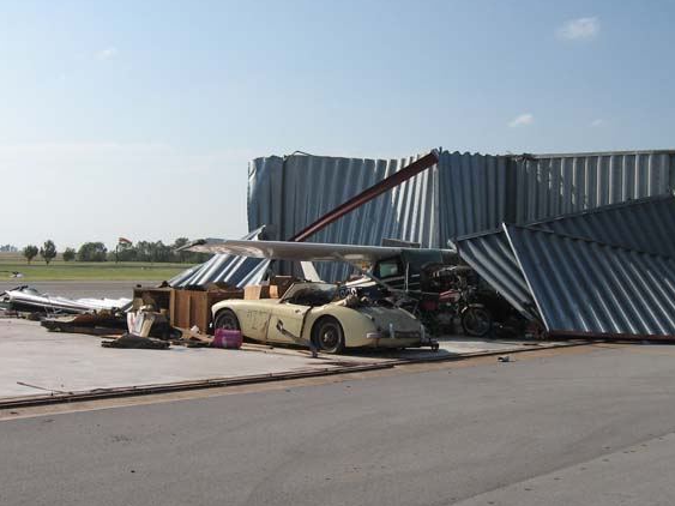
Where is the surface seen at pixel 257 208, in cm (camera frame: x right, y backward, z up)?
(-306, -3239, 171)

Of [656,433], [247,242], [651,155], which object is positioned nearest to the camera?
[656,433]

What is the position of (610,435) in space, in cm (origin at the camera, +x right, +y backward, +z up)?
(269, -827, -180)

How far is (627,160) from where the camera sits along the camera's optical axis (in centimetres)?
2699

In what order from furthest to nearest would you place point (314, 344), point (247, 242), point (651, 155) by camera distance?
1. point (651, 155)
2. point (247, 242)
3. point (314, 344)

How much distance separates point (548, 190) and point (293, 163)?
9.47 m

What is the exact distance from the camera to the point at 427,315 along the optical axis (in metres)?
21.2

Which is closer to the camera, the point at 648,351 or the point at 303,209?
the point at 648,351

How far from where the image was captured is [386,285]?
856 inches

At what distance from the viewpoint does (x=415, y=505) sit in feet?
18.8

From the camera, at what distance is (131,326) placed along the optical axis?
1785cm

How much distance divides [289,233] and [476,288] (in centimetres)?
1202

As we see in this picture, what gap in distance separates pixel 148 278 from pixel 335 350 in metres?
54.4

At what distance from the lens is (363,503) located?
5771mm

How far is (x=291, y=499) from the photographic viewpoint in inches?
230

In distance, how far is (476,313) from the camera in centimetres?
2058

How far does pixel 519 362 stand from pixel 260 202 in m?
18.5

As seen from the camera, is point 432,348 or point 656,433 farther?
point 432,348

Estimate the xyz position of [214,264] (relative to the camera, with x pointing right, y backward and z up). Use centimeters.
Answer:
(-404, -2789, -37)

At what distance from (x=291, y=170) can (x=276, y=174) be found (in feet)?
2.13

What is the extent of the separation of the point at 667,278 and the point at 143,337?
45.9 feet

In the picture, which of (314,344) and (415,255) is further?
(415,255)

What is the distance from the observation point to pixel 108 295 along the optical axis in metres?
38.6
